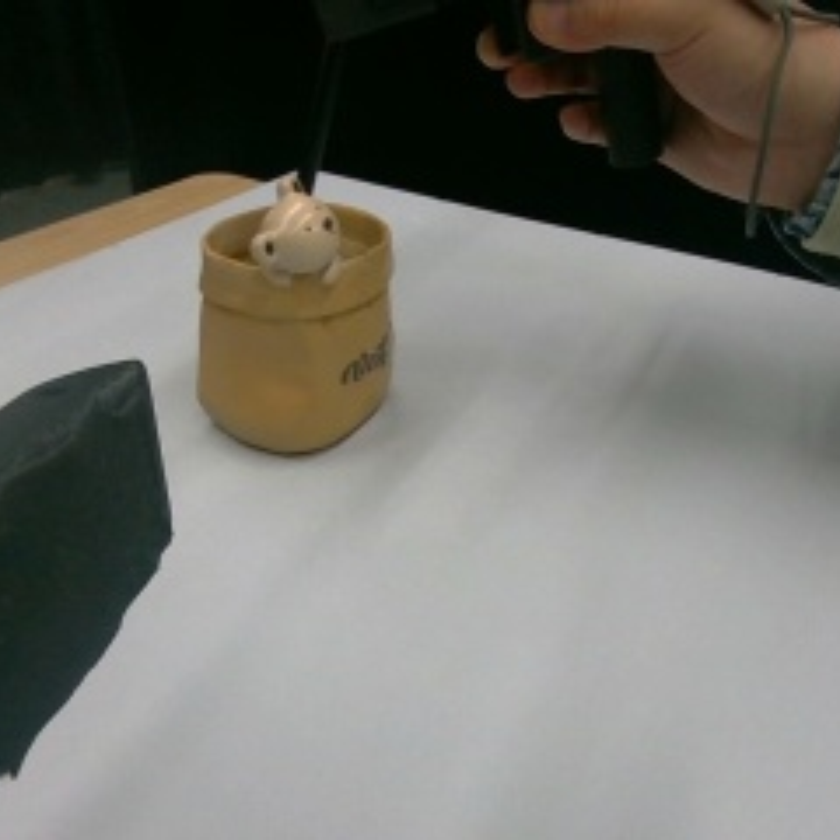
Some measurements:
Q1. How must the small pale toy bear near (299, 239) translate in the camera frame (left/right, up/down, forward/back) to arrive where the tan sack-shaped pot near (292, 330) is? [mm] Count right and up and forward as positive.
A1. [-8, -28, 26]

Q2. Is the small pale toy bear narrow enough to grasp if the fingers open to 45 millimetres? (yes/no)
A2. Yes

